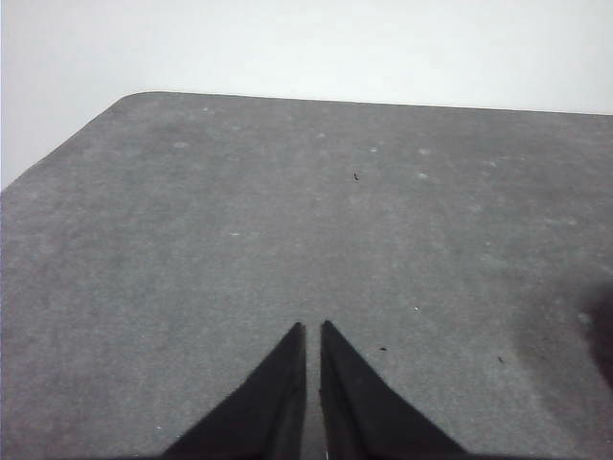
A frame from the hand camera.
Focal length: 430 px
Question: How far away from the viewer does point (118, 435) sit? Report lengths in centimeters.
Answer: 21.7 cm

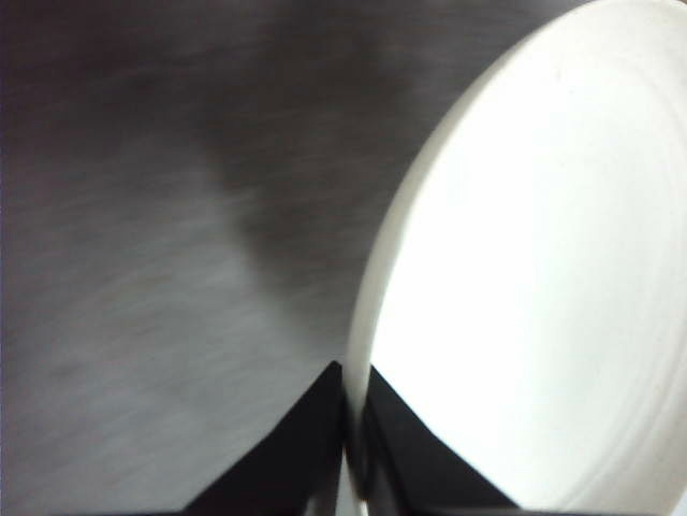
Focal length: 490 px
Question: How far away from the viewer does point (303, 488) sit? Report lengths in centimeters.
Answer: 7.3 cm

